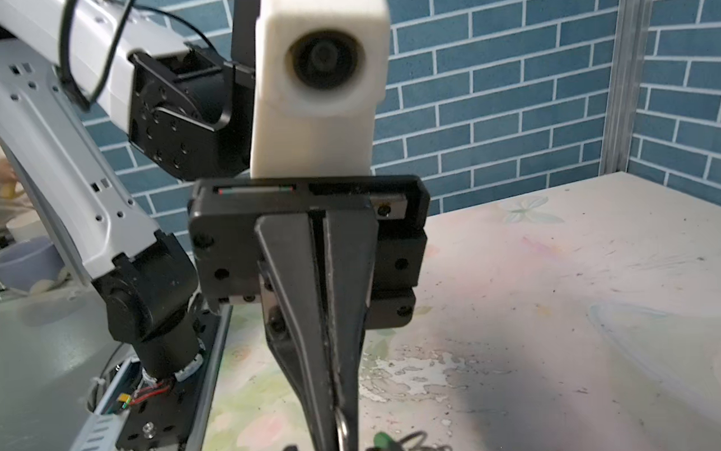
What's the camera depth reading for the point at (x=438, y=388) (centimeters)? 36.0 cm
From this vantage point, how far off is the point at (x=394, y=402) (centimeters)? 35.2 cm
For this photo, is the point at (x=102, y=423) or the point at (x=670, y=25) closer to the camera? the point at (x=102, y=423)
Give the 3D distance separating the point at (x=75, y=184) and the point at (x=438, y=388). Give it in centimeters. 36.8 cm
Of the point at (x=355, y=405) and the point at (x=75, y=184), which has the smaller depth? the point at (x=355, y=405)
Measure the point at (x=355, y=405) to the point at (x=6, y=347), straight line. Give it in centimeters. 68.3 cm
